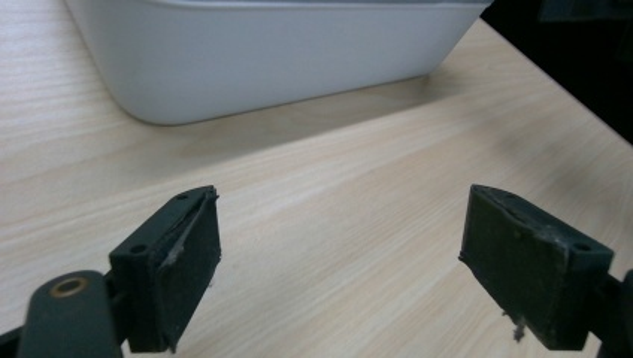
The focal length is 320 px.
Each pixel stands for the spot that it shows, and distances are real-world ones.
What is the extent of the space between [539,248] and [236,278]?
12.2 centimetres

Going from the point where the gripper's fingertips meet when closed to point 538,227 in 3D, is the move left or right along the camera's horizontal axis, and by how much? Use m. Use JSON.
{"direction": "right", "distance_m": 0.038}

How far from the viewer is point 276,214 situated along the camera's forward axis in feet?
0.588

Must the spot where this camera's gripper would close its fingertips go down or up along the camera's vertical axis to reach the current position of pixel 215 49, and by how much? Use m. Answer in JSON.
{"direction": "up", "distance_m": 0.067}

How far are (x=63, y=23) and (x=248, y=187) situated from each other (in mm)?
162

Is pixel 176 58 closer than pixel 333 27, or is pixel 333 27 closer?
pixel 176 58

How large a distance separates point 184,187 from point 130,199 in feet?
0.083

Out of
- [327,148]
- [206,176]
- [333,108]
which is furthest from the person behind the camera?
[333,108]

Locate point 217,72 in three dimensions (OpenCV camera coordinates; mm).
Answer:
(-50, -54, 164)

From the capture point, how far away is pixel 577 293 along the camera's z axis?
6.3 cm

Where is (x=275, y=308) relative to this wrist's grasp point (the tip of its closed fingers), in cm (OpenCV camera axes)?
(-2.9, 5.3, 3.7)

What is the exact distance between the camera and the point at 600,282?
62mm

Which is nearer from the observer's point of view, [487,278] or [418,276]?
[487,278]

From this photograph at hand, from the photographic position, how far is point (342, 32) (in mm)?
191

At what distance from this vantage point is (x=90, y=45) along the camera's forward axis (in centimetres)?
16.1

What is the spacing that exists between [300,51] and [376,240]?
119 millimetres

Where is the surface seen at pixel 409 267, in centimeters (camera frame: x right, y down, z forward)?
(5.6, 5.3, 19.1)

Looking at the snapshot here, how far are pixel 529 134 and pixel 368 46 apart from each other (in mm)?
246

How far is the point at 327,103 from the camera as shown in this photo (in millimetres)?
256

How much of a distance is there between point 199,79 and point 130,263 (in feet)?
0.407

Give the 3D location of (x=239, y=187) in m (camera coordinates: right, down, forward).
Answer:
(-0.042, 0.005, 0.181)

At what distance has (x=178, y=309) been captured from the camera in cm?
7.2

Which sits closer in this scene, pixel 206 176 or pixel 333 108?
pixel 206 176

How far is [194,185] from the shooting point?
0.171 m

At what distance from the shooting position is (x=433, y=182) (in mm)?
248

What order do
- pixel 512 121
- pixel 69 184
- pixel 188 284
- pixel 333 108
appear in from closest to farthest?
1. pixel 188 284
2. pixel 69 184
3. pixel 333 108
4. pixel 512 121

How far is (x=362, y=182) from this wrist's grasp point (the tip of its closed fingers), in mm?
109
